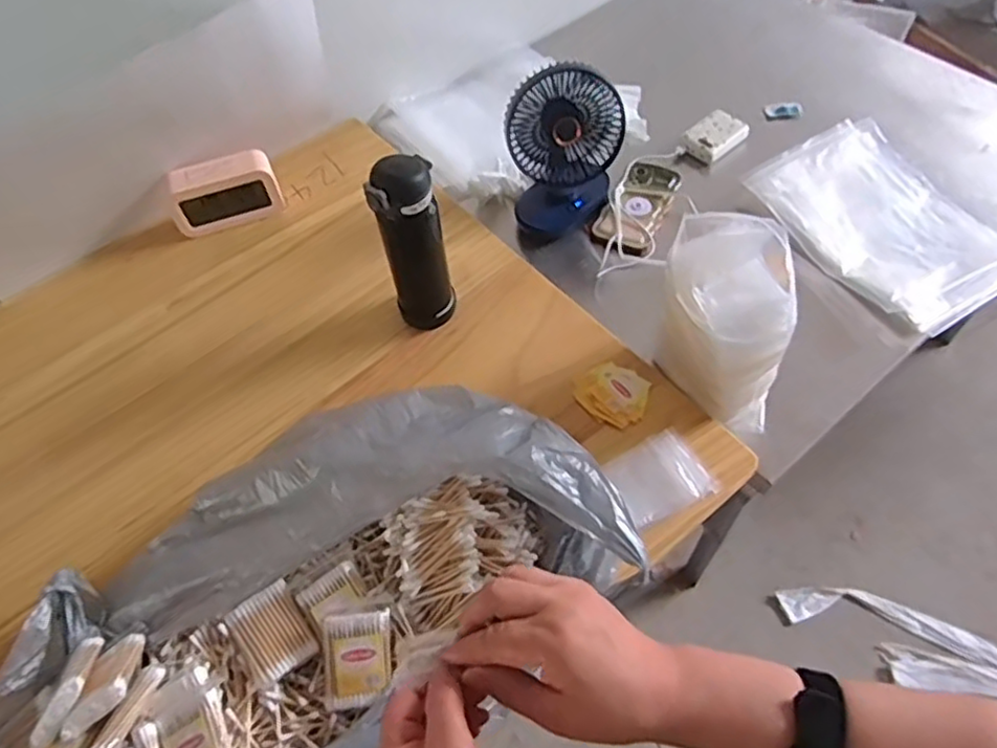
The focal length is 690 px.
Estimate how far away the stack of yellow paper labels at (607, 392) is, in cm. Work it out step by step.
Opposite edges: (577, 381), (645, 411)
True size ≈ 8.1 cm
Size in pixels = √((645 - 577)² + (411 - 381)²) = 74 px
Distance = focal length · true size / size in pixels = 690 · 8.1 / 74 = 75.5 cm
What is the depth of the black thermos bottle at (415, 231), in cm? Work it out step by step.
Opposite edges: (394, 154), (427, 330)
True size ≈ 19.3 cm
Size in pixels = √((427 - 394)² + (330 - 154)²) = 179 px
Distance = focal length · true size / size in pixels = 690 · 19.3 / 179 = 74.4 cm
